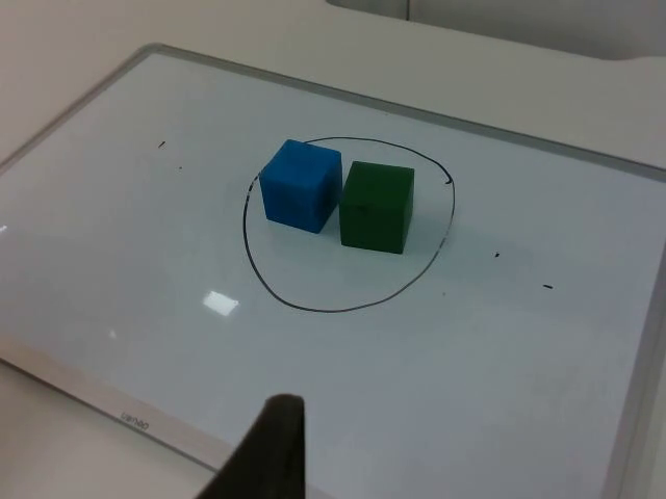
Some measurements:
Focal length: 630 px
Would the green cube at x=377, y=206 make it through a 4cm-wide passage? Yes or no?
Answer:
No
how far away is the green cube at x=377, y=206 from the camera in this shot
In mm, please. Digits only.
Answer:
468
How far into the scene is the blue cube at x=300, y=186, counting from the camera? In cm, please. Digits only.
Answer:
48.7
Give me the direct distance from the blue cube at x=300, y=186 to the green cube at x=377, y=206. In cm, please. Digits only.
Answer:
6.3
